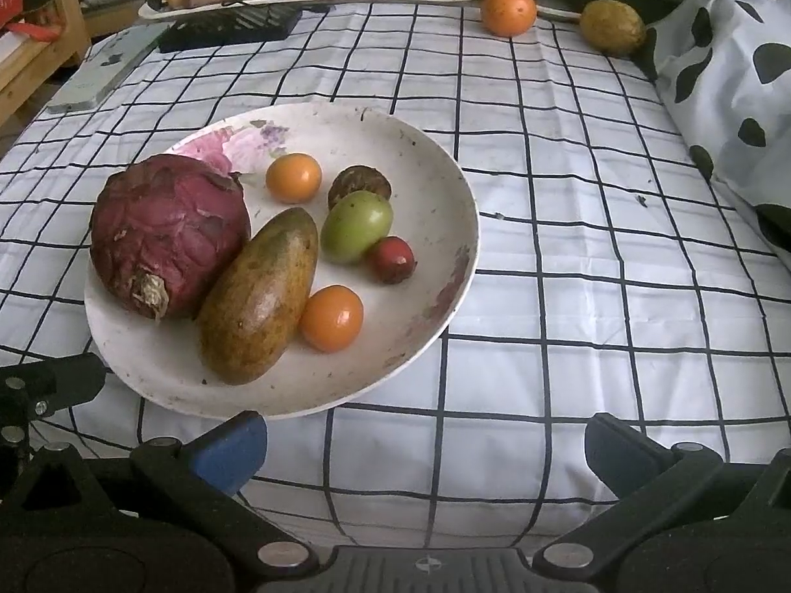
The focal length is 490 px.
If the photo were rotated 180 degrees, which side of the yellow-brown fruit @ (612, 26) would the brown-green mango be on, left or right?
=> right
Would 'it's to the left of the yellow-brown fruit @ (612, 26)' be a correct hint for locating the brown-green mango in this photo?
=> yes
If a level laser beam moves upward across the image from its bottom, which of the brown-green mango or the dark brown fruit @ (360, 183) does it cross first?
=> the brown-green mango
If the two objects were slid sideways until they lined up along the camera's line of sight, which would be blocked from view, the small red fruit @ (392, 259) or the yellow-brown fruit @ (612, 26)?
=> the yellow-brown fruit
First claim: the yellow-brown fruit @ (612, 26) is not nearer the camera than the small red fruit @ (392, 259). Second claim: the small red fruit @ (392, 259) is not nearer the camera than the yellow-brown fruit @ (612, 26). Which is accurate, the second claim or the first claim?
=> the first claim
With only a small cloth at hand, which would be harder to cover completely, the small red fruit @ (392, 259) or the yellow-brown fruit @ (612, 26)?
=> the yellow-brown fruit
